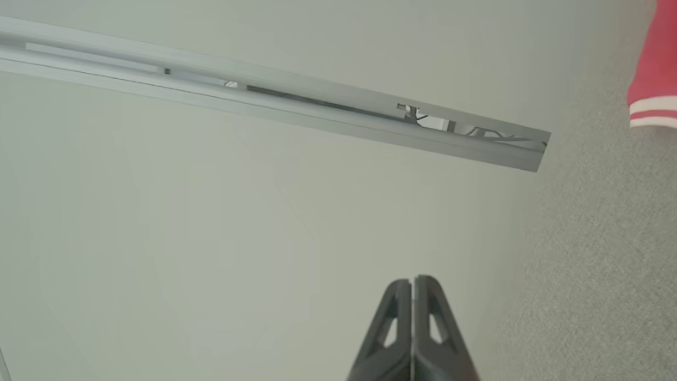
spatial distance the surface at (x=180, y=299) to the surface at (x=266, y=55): 0.514 m.
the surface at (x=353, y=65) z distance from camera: 0.697 m.
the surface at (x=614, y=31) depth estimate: 0.297 m.
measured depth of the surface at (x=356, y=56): 0.691 m.
